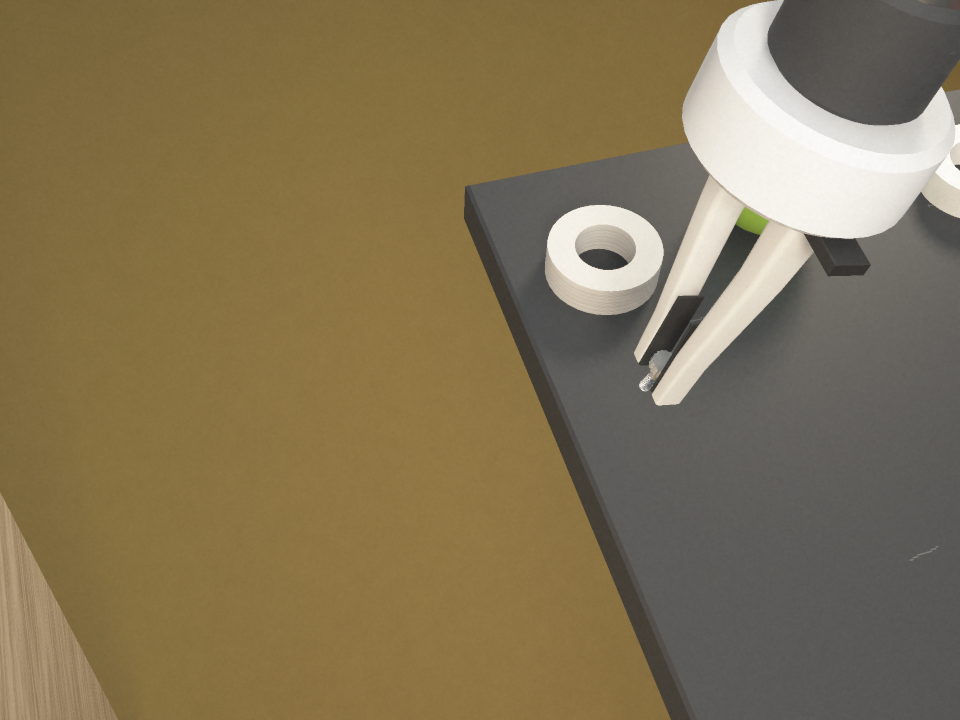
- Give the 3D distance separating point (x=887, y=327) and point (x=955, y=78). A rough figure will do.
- about 1.6 meters
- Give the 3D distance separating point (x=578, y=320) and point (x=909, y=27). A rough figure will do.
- about 0.3 meters
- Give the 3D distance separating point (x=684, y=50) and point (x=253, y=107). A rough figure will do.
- about 0.7 meters
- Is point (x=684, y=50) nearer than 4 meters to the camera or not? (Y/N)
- Y
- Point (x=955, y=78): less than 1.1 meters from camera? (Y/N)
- N
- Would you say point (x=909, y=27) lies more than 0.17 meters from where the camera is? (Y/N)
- Y
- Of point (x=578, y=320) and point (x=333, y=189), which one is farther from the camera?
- point (x=333, y=189)
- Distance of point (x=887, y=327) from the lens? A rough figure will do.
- about 0.6 meters
